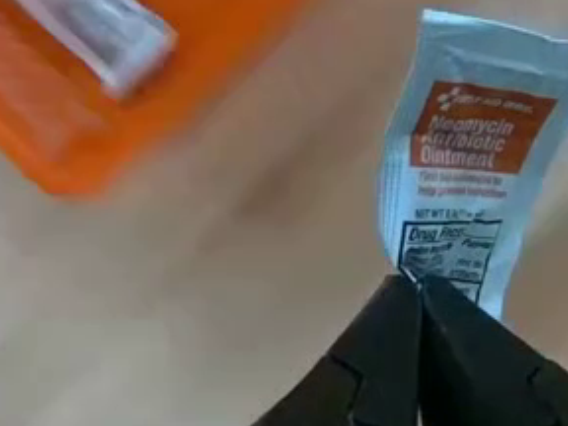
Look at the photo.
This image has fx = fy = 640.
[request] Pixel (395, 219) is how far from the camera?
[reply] 10.3 cm
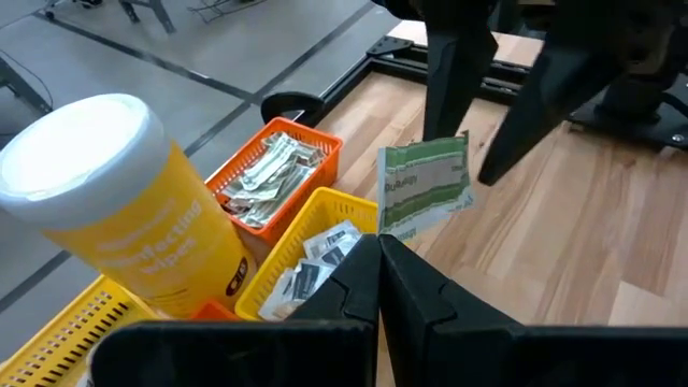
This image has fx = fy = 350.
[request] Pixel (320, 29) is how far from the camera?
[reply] 266.3 cm
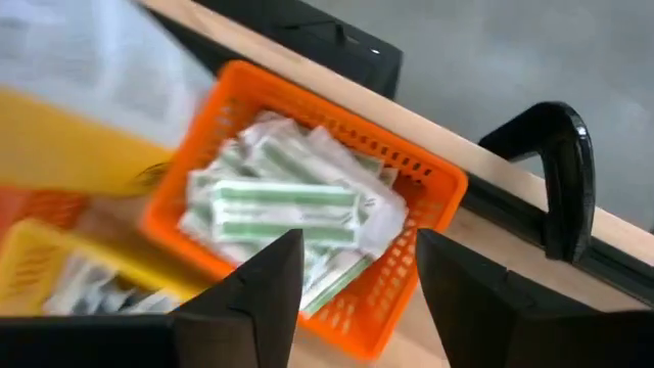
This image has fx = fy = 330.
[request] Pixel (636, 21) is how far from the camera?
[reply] 101.4 cm
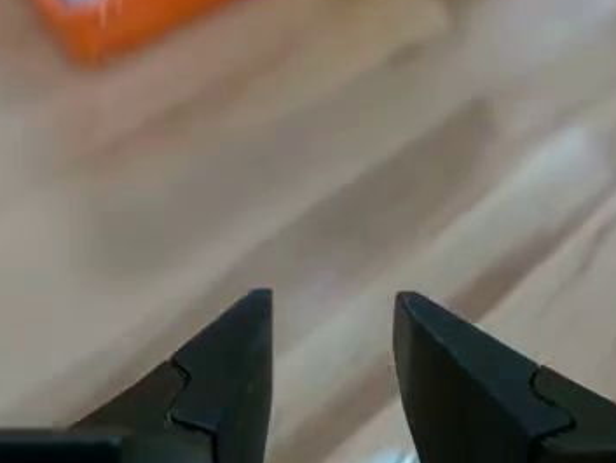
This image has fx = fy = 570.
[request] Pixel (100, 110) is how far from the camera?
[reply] 23.7 cm
